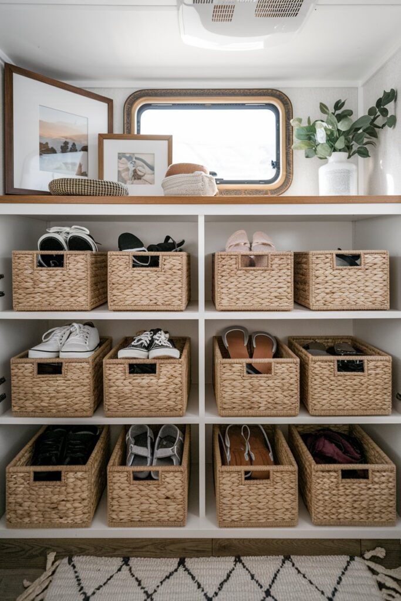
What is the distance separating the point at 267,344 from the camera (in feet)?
6.16

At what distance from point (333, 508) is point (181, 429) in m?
0.81

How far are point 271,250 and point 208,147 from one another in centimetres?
80

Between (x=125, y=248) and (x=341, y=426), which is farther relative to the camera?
(x=341, y=426)

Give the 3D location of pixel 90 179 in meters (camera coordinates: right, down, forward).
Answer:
(-0.46, -0.50, 1.61)

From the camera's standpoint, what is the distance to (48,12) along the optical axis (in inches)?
59.3

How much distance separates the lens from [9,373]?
69.3 inches

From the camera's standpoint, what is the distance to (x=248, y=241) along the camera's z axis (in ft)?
5.65

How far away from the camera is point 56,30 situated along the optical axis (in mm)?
1623

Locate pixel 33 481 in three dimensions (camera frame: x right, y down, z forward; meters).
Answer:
(-0.67, 0.73, 1.56)

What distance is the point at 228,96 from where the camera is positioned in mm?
2080

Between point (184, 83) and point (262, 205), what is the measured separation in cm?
95

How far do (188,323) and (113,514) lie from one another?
3.12 feet

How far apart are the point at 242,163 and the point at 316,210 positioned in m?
0.69

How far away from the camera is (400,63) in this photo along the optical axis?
1688 mm

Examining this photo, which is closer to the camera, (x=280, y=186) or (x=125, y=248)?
(x=125, y=248)

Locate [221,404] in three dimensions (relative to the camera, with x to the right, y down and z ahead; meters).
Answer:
(0.09, 0.44, 1.64)

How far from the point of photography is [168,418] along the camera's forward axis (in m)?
1.63

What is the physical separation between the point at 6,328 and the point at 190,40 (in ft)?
4.85

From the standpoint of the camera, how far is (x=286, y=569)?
1.55 m
